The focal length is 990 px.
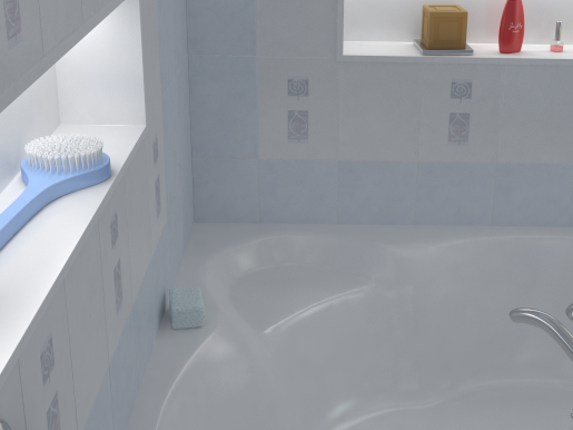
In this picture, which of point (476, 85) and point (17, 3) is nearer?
point (17, 3)

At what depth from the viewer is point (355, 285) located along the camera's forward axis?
9.81 ft

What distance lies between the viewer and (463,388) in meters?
3.05

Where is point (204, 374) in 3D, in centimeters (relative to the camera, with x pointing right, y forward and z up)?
(-20, 244, -39)

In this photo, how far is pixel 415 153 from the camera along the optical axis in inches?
122

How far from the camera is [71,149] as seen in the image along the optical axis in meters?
1.97

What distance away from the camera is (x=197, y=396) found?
2384 millimetres

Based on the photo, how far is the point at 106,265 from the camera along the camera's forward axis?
1935mm

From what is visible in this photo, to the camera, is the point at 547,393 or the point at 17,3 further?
the point at 547,393

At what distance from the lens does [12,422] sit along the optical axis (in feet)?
4.50

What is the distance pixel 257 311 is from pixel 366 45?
93 cm

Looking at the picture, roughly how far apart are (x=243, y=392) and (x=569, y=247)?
1221mm

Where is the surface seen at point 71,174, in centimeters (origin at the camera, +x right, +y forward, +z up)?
(-41, 191, 8)

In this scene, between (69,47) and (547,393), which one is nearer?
(69,47)

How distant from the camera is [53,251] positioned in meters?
1.65

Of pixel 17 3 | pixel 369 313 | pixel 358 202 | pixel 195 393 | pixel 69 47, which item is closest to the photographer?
pixel 17 3

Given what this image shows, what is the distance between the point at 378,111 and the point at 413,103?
0.11 meters

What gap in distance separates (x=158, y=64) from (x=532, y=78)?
1194 millimetres

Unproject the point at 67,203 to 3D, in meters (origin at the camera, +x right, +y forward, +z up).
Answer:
(-0.40, 1.85, 0.02)

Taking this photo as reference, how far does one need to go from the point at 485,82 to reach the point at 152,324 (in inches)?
50.5

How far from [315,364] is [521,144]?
96cm

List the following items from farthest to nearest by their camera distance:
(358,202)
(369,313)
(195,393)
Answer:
(358,202)
(369,313)
(195,393)

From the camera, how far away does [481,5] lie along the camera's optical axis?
10.2 ft
